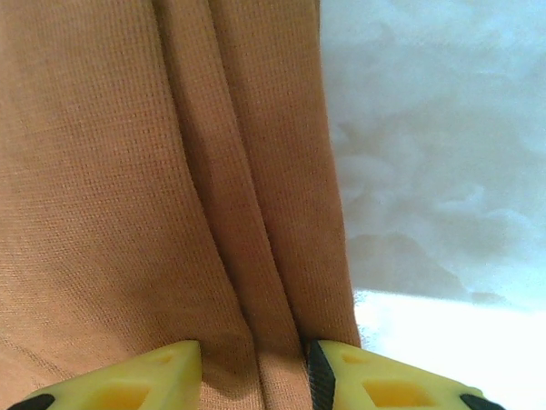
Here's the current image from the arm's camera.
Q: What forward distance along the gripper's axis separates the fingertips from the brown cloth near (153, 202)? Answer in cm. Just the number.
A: 0.9
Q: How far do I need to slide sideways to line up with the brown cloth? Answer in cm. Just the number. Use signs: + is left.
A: 2.5
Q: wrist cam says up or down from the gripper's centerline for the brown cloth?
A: up
